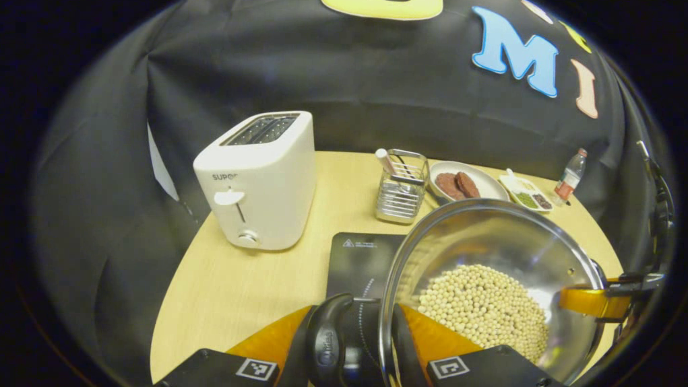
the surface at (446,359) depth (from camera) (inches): 2.1
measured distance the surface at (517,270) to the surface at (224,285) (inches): 16.0
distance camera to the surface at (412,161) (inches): 23.5
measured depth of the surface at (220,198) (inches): 9.0
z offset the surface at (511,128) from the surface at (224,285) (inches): 9.8
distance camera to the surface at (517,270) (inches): 7.3
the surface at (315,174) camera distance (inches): 17.7
